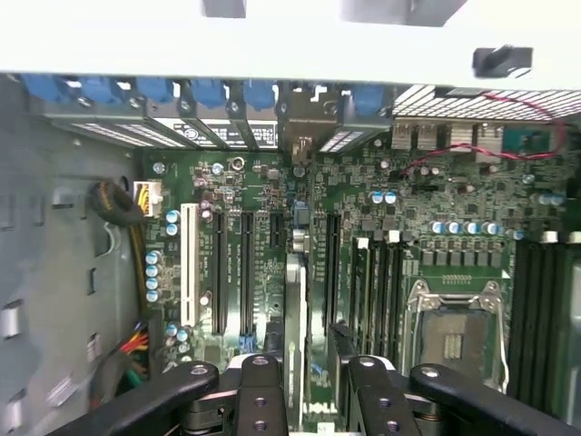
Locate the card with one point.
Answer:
(297, 318)

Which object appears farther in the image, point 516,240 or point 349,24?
point 516,240

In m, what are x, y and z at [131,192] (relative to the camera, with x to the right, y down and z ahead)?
(-0.110, -0.021, 0.248)

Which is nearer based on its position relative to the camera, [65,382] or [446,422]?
[446,422]

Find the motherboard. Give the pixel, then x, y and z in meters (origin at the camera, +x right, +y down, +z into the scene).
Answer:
[436, 201], at (0.108, -0.015, 0.262)

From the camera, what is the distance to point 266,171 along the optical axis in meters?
0.256

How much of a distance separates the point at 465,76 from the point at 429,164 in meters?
0.157

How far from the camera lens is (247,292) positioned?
0.861 feet

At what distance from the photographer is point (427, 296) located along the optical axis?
265 millimetres

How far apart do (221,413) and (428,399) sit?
2.14 inches

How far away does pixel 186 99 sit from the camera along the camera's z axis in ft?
0.474

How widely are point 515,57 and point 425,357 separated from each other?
0.225 m

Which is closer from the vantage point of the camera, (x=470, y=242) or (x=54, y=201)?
(x=54, y=201)

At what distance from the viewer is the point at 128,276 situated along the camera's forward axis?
0.247 m

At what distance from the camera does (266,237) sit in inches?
10.25

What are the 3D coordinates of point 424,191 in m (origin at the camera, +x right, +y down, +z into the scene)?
(0.097, -0.022, 0.257)

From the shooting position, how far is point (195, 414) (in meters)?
0.089

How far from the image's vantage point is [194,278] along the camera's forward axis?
9.78 inches

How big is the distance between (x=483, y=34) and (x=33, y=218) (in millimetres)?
184
